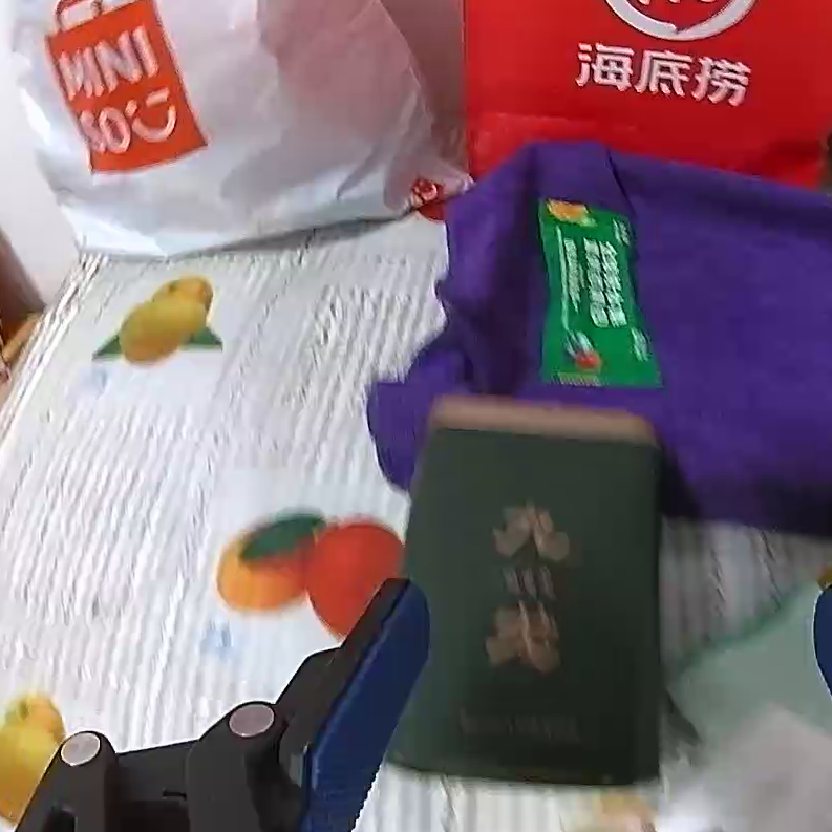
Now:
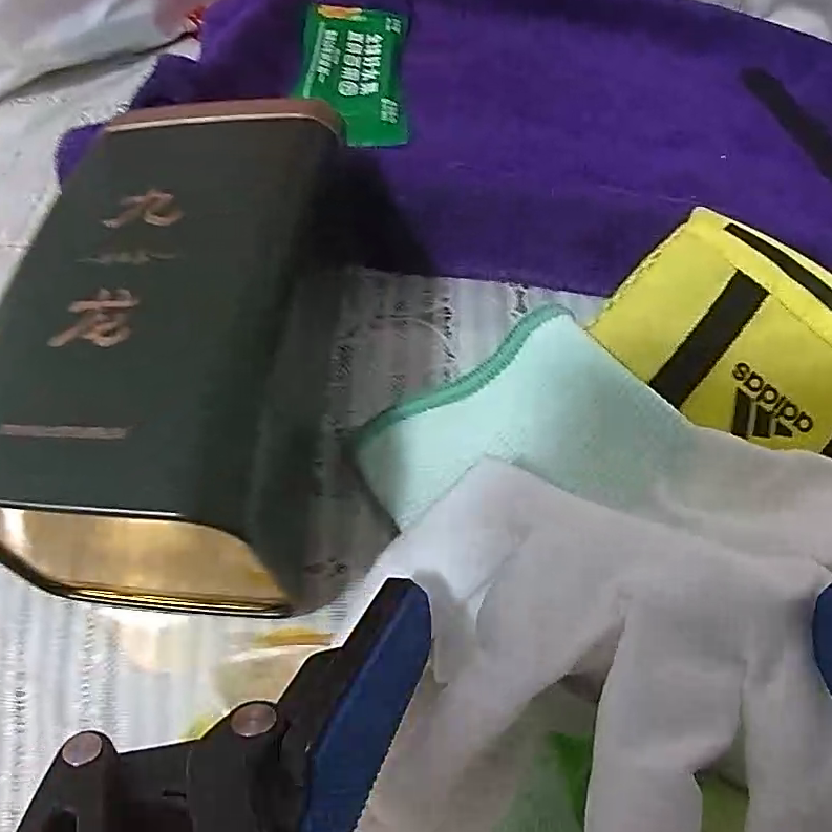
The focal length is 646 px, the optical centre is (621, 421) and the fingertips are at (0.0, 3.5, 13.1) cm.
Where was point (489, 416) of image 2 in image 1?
[768, 670]
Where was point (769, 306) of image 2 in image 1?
out of view
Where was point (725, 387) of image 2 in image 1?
out of view
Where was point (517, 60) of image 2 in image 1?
[733, 279]
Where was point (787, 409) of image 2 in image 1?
out of view
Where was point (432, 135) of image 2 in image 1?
[681, 377]
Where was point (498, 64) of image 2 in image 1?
[719, 285]
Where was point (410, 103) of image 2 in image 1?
[655, 335]
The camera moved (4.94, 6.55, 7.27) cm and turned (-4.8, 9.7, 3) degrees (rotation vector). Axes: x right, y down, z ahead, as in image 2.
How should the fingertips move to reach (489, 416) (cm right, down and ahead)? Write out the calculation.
Same point in image 1: (768, 670)
Lens distortion: too large to triangulate
Estimated depth ≈ 15.2 cm
Right of the camera = (x − centre x) × depth / focal length = (489 − 621) × 15.2 / 646 = -3.1 cm
Down from the camera = (y − centre y) × depth / focal length = (416 − 421) × 15.2 / 646 = -0.1 cm
Offset = (right, down, depth) − fingertips = (-3.1, -0.1, 15.2) − (0.0, 3.5, 13.1) = (-3.1, -3.6, 2.1) cm
Between the fingers? no
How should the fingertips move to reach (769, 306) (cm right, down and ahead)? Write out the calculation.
Same point in image 1: out of view, so can't triangulate
Estimated depth ≈ 15.9 cm
Right of the camera = (x − centre x) × depth / focal length = (769 − 621) × 15.9 / 646 = 3.6 cm
Down from the camera = (y − centre y) × depth / focal length = (306 − 421) × 15.9 / 646 = -2.8 cm
Offset = (right, down, depth) − fingertips = (3.6, -2.8, 15.9) − (0.0, 3.5, 13.1) = (3.6, -6.3, 2.8) cm
Between the fingers? no
